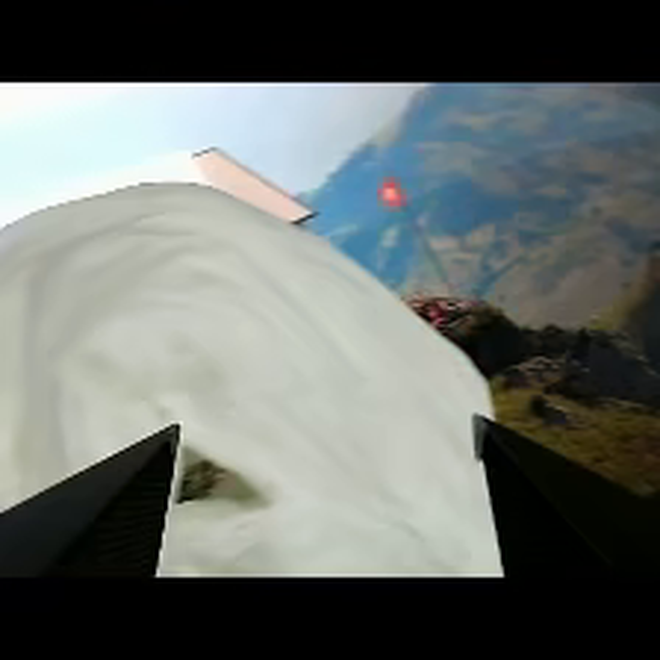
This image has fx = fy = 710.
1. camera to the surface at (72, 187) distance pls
428mm
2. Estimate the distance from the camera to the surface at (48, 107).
434mm
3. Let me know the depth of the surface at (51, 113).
434mm
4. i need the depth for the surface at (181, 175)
460mm
